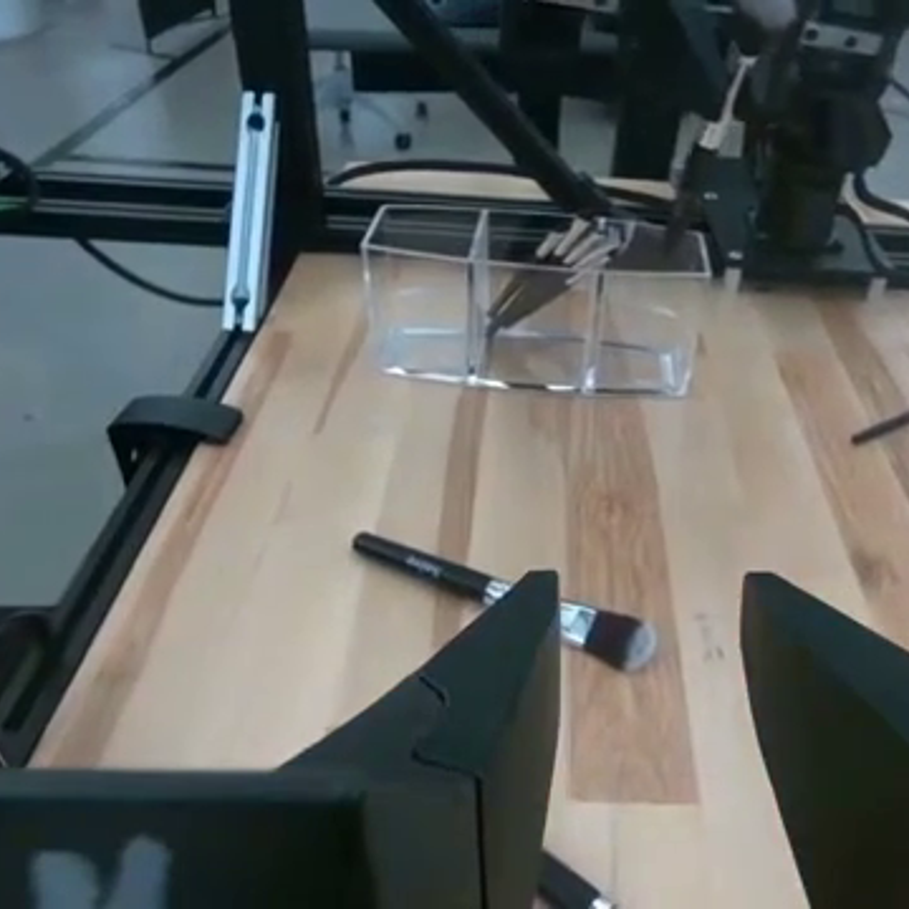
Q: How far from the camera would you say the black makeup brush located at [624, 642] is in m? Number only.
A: 0.321
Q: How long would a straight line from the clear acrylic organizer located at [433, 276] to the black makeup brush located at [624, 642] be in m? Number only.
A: 0.226
